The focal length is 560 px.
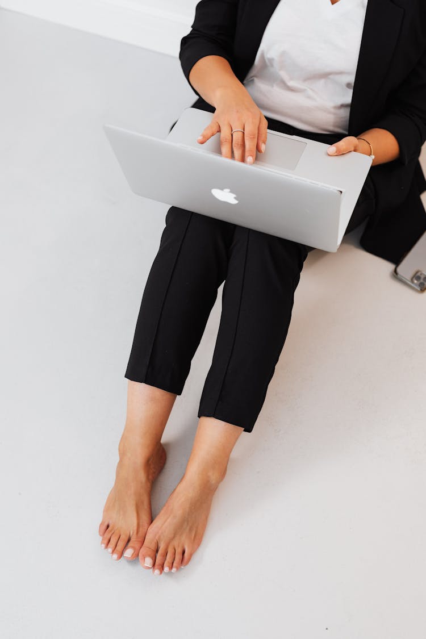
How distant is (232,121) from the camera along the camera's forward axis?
1.02m

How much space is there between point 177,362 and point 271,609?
493 millimetres

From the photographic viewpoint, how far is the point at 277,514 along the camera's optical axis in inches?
44.6

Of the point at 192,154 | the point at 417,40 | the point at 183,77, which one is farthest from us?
the point at 183,77

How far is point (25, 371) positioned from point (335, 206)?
33.1 inches

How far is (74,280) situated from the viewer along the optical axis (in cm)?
146

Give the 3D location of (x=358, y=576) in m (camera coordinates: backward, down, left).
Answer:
(-1.07, 0.49, -0.28)

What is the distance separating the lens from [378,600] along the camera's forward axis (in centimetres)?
105

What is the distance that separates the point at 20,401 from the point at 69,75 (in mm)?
1228

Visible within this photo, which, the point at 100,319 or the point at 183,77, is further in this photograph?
the point at 183,77

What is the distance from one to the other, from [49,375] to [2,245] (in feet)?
1.45

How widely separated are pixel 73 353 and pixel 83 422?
0.60 ft

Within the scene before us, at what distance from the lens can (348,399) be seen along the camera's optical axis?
1.27m

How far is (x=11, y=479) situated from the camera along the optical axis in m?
1.18

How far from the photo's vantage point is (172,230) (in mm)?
1129

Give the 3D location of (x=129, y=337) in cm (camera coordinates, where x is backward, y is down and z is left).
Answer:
(-136, 4, 20)

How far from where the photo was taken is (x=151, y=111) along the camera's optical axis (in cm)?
183

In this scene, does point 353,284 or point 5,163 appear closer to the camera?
point 353,284

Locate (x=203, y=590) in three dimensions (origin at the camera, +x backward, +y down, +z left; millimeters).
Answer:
(-1061, 514, 18)

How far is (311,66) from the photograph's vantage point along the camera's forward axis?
45.6 inches

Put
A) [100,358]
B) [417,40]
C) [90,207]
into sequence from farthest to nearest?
[90,207] → [100,358] → [417,40]

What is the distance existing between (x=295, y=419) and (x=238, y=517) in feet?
0.82

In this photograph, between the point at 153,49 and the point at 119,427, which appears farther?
the point at 153,49
